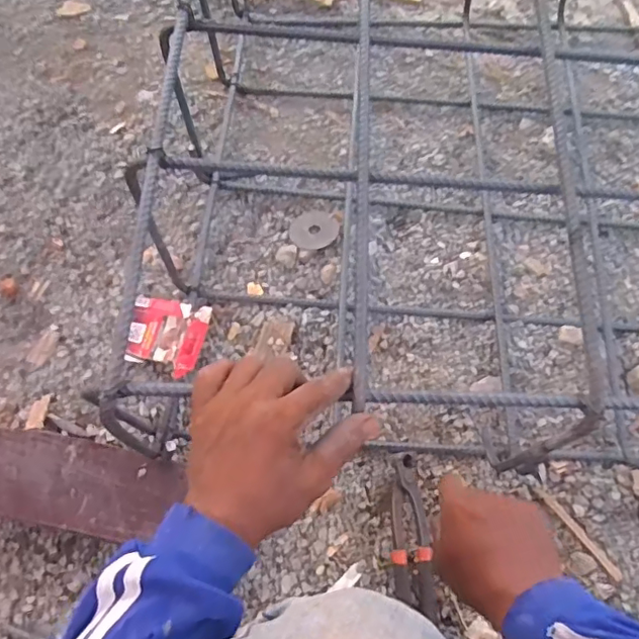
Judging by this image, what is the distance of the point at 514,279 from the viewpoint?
74.7 centimetres

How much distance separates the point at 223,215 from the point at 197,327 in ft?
0.566

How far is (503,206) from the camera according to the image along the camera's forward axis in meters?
0.784

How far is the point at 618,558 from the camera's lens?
0.623 meters

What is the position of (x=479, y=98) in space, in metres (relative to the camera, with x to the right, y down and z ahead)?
(0.236, -0.325, 0.849)

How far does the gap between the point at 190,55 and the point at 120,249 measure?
33.9cm

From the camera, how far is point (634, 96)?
2.790 ft

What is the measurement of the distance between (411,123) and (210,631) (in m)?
0.712

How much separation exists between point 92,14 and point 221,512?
87.2 cm

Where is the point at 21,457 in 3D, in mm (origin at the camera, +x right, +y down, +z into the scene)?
(-319, 148, 618)

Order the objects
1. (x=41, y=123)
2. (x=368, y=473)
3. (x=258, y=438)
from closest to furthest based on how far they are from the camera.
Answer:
(x=258, y=438), (x=368, y=473), (x=41, y=123)

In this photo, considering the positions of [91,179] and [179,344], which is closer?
[179,344]

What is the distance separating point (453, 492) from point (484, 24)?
2.448 feet

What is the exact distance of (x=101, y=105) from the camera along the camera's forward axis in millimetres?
836

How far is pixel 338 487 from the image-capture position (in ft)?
2.100

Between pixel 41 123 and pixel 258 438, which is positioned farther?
pixel 41 123

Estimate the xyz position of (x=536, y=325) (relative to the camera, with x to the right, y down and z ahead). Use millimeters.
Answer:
(269, 7, 716)

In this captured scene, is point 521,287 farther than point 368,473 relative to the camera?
Yes

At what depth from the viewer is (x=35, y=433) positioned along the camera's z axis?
63.5 centimetres

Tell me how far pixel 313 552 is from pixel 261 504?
303 millimetres

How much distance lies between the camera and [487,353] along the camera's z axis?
70.0 cm

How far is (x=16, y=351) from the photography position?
696 millimetres

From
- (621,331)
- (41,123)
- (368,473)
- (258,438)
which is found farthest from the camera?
(41,123)
